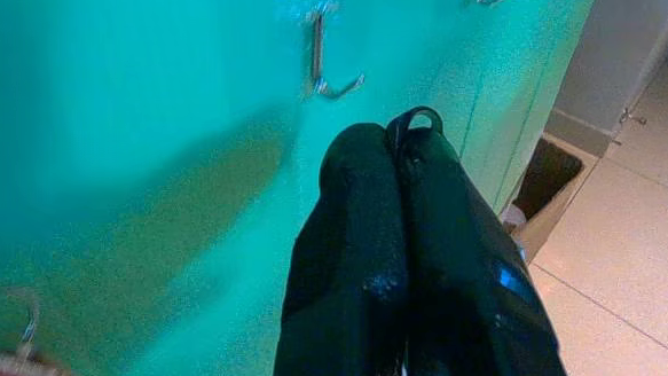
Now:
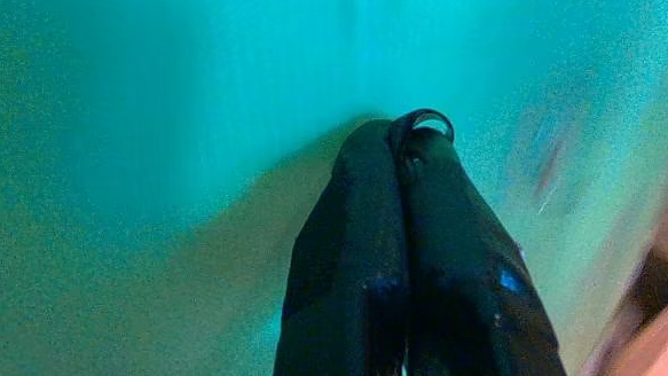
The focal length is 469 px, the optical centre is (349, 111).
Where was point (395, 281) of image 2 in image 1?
on the gripper
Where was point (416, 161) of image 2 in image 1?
on the gripper
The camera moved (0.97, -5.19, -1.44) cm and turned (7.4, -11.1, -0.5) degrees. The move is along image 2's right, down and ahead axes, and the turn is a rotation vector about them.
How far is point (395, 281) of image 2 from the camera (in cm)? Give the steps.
In image 1: it moves with the camera, so can't triangulate
Estimated depth: about 6.1 cm
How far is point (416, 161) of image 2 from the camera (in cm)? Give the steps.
In image 1: it moves with the camera, so can't triangulate
Estimated depth: about 8.5 cm
